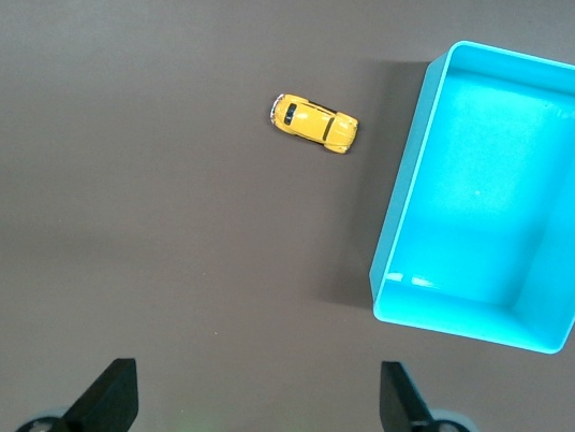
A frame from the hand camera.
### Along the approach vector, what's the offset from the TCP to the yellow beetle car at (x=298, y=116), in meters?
0.362 meters.

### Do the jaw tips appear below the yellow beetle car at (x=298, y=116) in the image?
Yes.

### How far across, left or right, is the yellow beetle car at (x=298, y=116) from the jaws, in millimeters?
Probably 25 millimeters right.

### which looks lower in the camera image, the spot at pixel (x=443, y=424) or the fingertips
In the camera image, the spot at pixel (x=443, y=424) appears lower than the fingertips.

